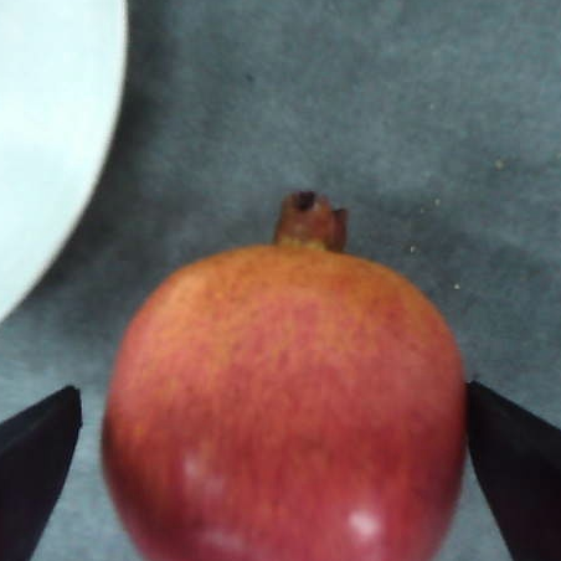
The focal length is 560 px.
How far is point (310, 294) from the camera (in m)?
0.099
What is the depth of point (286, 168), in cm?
15.9
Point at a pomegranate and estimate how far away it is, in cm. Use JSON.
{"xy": [284, 426], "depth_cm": 8.8}
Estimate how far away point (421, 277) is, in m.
0.158
